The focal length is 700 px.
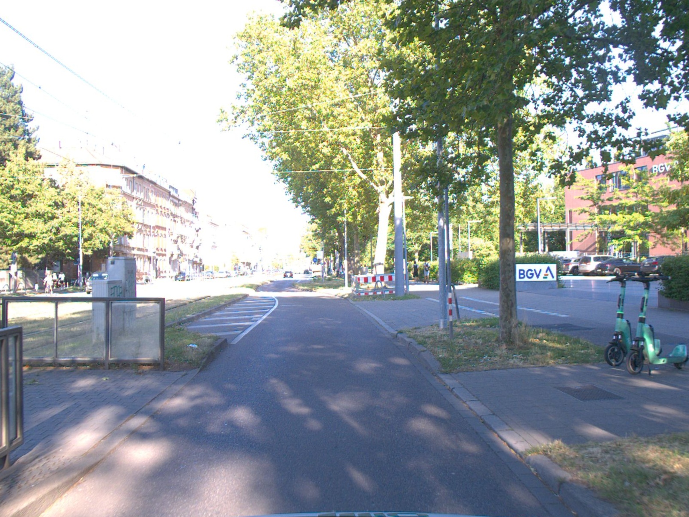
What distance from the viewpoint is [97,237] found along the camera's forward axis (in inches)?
2773

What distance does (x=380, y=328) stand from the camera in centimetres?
1634

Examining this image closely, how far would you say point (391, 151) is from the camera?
3870 centimetres

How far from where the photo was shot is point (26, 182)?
178 ft

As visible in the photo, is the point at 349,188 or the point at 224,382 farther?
the point at 349,188

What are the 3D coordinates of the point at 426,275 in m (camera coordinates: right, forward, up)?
(6.55, 55.66, -1.32)

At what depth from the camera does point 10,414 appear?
5.00m

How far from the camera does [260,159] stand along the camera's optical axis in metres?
38.5

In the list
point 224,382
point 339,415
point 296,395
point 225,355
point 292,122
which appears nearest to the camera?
point 339,415

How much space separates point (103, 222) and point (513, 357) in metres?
65.5

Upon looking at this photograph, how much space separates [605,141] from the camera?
43.5 ft

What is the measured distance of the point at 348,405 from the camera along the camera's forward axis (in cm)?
730

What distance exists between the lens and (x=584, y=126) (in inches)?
530

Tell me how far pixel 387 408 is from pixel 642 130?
782 centimetres

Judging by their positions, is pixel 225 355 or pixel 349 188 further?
pixel 349 188

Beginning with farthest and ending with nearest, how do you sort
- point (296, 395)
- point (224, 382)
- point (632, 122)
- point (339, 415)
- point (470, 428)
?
point (632, 122) > point (224, 382) > point (296, 395) > point (339, 415) > point (470, 428)

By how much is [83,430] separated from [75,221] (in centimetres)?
6670

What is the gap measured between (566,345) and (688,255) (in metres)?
9.02

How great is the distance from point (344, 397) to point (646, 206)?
63643mm

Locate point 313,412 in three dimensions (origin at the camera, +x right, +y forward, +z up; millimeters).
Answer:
(-314, 7024, -1484)

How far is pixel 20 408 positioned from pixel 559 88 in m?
11.2

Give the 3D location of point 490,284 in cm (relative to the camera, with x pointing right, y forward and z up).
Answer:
(799, 3812, -138)

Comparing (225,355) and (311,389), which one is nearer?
(311,389)
